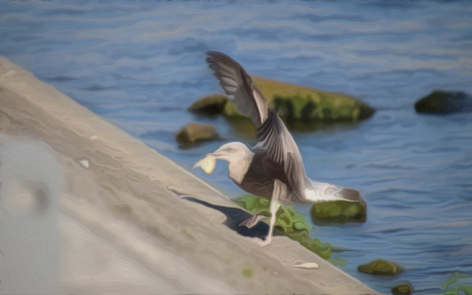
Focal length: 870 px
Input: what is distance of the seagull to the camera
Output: Somewhere near 2.47 m.
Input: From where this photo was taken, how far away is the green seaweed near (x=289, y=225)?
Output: It's roughly 2.58 m from the lens.
